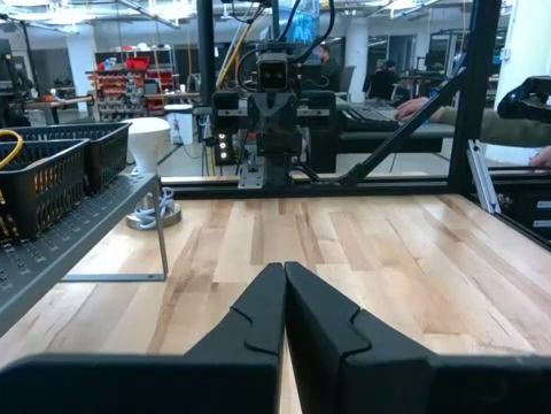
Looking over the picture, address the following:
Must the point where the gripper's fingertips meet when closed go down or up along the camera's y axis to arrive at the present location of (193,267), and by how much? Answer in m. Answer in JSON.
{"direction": "down", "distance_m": 0.061}

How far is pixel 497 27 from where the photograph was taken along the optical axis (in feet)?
2.182

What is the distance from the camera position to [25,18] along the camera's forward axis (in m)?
3.751

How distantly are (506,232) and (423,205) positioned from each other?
0.500ft

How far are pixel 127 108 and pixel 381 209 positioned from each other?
3892mm

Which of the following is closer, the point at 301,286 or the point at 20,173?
the point at 301,286

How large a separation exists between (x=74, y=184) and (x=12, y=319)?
14.8 centimetres

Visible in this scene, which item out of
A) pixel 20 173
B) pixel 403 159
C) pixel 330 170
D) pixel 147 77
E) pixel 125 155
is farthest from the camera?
pixel 147 77

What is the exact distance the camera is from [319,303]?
7.9 cm

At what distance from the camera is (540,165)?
84.7cm

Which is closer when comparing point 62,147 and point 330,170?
point 62,147

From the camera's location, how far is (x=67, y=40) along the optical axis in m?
3.841

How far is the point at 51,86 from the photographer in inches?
156.47

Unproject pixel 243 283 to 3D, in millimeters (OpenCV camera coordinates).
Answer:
(-39, 93, 453)

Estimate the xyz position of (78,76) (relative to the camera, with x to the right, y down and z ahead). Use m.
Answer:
(-2.181, -1.443, 3.964)

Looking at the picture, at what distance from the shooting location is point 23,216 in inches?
9.40

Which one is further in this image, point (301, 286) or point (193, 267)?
point (193, 267)

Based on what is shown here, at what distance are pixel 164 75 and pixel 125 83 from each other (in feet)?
1.399

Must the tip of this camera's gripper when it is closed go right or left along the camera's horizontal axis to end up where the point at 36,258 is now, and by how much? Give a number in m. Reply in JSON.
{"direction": "left", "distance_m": 0.157}

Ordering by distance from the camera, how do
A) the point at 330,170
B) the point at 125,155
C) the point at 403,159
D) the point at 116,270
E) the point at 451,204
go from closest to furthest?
the point at 125,155 → the point at 116,270 → the point at 451,204 → the point at 403,159 → the point at 330,170

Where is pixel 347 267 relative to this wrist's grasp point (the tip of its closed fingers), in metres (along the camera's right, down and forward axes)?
(0.090, 0.058, 0.379)

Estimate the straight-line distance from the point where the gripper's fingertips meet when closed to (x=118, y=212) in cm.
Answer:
25.5

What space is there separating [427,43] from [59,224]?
416.3cm

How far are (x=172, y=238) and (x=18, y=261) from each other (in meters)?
0.362

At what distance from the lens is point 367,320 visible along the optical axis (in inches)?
2.80

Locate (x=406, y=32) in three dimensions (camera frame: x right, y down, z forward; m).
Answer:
(1.268, -1.687, 3.695)

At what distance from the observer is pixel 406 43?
3725mm
